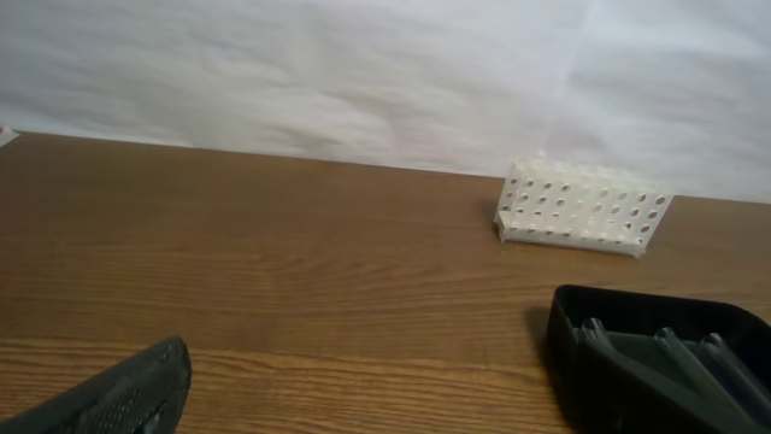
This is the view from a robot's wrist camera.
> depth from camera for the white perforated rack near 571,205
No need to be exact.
47 cm
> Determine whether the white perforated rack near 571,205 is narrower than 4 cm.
nope
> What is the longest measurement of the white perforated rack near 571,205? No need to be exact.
19 cm
